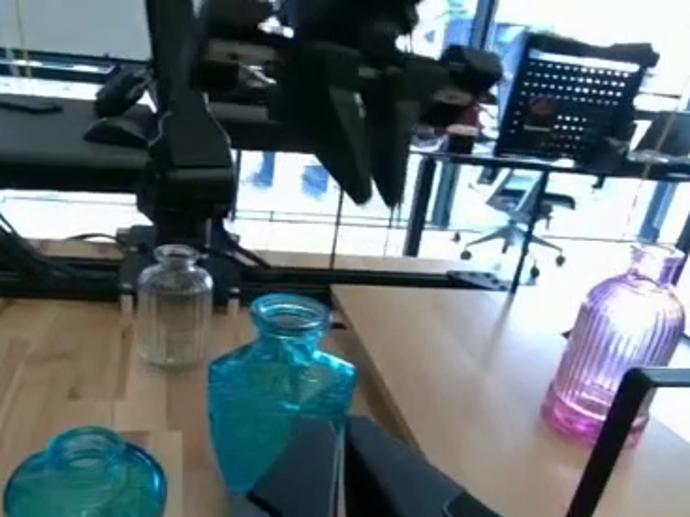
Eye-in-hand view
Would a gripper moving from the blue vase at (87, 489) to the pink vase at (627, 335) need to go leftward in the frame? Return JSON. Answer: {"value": "no"}
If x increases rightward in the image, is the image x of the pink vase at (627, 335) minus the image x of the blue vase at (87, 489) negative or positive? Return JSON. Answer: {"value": "positive"}
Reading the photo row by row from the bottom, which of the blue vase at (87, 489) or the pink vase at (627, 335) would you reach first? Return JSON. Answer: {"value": "the blue vase"}
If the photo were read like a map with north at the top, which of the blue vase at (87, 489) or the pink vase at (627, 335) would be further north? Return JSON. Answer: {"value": "the pink vase"}
